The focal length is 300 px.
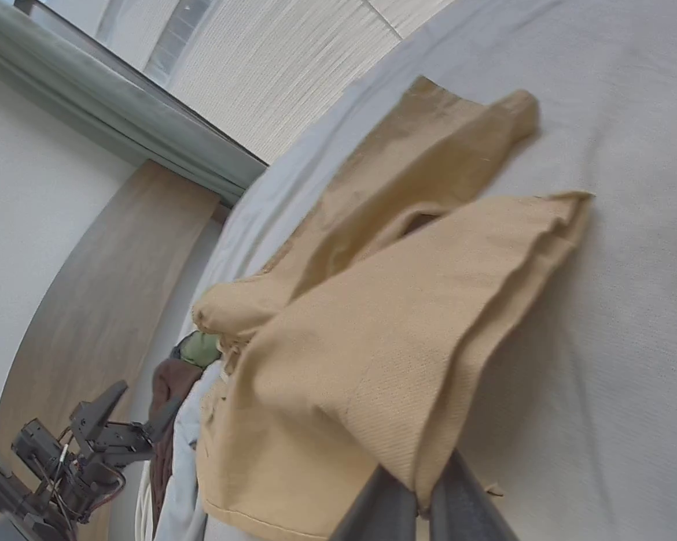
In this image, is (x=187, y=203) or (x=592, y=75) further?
(x=187, y=203)

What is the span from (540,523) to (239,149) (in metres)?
1.454

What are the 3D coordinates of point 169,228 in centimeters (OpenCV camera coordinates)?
(-70.7, -17.3, 121.7)

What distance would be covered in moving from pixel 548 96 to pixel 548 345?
0.201m

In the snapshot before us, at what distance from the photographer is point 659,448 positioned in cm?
5.2

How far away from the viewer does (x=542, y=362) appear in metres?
0.105

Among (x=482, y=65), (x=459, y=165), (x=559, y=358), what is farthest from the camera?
(x=482, y=65)

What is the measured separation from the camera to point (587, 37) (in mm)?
170

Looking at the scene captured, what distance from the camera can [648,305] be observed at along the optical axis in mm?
75

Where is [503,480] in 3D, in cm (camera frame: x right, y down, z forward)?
(6.4, 9.0, 9.5)

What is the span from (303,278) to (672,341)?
0.246 metres

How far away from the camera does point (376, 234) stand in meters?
0.223

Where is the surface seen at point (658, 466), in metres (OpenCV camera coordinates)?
(0.102, 0.068, 0.050)

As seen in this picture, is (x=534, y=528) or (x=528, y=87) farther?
(x=528, y=87)

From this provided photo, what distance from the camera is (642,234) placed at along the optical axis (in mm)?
86

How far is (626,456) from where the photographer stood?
2.41 inches

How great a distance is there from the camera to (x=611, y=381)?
0.255ft

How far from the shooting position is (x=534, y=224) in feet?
0.312

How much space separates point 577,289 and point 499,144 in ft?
0.388

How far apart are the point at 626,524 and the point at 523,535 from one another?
0.136 ft

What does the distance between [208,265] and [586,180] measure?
122.5 centimetres

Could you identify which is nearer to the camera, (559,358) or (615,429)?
(615,429)

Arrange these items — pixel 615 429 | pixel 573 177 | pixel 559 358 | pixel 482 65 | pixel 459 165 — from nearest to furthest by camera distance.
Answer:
pixel 615 429 → pixel 559 358 → pixel 573 177 → pixel 459 165 → pixel 482 65
